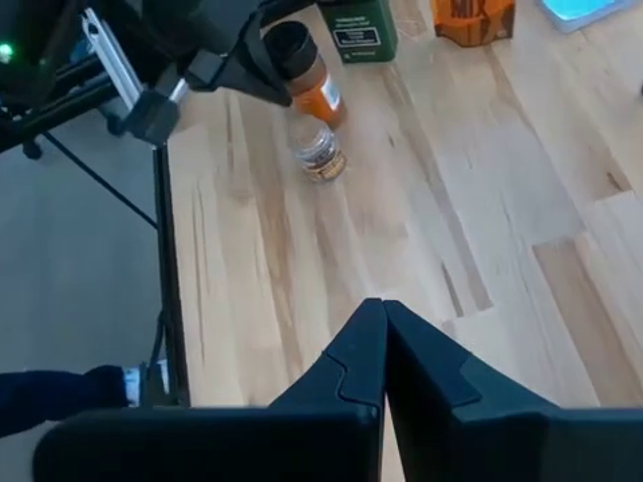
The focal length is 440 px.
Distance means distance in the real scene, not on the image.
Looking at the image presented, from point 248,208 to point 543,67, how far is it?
0.306m

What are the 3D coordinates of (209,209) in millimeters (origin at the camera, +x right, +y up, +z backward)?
(-115, 33, -459)

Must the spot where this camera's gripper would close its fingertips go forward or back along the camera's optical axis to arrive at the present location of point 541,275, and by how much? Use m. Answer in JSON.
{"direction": "forward", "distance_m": 0.218}

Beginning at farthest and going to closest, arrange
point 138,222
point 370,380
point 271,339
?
point 138,222 > point 271,339 > point 370,380

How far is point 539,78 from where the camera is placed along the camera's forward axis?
0.381 metres

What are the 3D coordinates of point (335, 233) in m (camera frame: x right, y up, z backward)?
(0.014, 0.007, -0.399)

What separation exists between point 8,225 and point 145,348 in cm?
86.0

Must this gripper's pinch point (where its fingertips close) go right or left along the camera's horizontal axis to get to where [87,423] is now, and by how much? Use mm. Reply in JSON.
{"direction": "left", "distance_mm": 35}

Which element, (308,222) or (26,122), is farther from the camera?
(26,122)

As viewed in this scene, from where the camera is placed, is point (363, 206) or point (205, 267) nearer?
point (363, 206)

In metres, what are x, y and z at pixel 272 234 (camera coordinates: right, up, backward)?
(-0.046, 0.006, -0.422)

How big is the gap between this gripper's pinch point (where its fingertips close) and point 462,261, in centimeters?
26.2

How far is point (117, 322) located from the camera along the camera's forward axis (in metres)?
1.357

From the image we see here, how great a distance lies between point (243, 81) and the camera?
337mm

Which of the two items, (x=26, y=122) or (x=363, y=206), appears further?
(x=26, y=122)

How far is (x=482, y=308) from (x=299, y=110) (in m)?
0.247

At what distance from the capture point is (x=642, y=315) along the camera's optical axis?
29.4 centimetres

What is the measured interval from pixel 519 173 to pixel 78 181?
5.503ft

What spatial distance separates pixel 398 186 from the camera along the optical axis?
15.47 inches

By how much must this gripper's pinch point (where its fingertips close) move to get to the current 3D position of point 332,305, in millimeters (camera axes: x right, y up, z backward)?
(-6, -37, -268)

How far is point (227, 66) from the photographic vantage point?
1.044 ft

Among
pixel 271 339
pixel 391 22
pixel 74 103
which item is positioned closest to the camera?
pixel 271 339

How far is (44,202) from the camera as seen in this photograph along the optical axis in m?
1.666

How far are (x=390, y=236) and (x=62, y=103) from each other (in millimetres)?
479

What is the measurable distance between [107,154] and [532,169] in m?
1.590

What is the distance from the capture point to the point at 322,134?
1.330 ft

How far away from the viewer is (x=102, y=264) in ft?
4.795
